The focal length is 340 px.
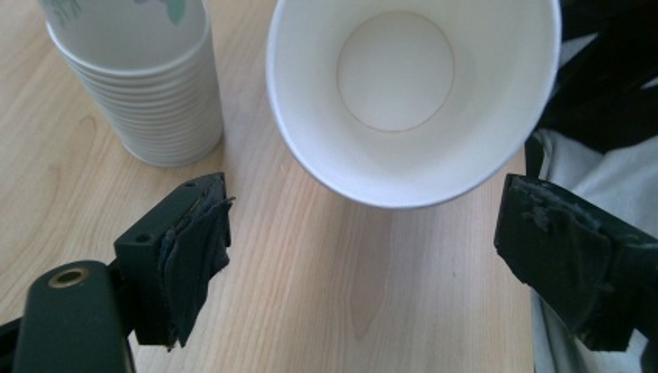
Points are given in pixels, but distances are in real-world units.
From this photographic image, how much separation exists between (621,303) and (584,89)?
38.8 centimetres

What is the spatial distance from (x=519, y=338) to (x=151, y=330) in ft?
0.829

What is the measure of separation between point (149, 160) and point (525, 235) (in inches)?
8.92

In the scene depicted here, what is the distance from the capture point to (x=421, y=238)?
25.4cm

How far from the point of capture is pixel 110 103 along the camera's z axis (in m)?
0.174

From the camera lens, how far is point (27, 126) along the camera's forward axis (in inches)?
9.01

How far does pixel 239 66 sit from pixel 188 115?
0.346 ft

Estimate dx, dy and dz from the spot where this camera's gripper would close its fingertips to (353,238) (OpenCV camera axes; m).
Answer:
(0.008, 0.030, 0.130)

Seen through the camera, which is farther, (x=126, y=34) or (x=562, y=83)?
(x=562, y=83)

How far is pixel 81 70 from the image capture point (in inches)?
6.13

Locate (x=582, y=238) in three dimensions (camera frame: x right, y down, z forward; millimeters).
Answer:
(54, 11, 71)

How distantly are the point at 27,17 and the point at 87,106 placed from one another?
0.317 ft

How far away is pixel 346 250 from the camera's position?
9.38 inches

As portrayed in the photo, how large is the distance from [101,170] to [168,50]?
0.120 meters

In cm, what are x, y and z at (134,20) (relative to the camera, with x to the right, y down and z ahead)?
(-7.9, -6.7, 13.6)

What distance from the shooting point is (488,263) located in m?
0.256

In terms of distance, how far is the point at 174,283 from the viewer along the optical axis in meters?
0.070

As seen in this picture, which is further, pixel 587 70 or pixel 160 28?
pixel 587 70

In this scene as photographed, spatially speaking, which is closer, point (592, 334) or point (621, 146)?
point (592, 334)

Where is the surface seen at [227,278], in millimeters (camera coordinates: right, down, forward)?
(-65, 59, 215)

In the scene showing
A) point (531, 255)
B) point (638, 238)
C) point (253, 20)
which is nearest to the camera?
point (638, 238)

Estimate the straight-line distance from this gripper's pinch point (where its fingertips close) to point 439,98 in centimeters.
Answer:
6.7

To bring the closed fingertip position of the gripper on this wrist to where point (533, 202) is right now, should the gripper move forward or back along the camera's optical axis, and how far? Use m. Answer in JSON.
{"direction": "back", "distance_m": 0.029}

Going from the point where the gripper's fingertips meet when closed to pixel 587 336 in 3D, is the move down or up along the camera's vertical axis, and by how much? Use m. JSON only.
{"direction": "down", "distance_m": 0.024}

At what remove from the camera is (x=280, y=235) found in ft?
0.766

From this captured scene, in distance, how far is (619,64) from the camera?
339 millimetres

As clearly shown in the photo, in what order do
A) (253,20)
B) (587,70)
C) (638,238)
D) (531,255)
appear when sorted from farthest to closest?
1. (587,70)
2. (253,20)
3. (531,255)
4. (638,238)
